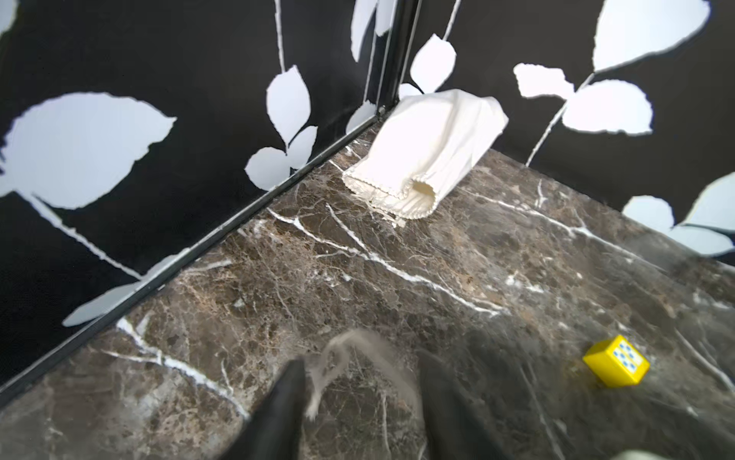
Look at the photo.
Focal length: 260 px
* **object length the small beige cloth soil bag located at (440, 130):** 19.5 centimetres.
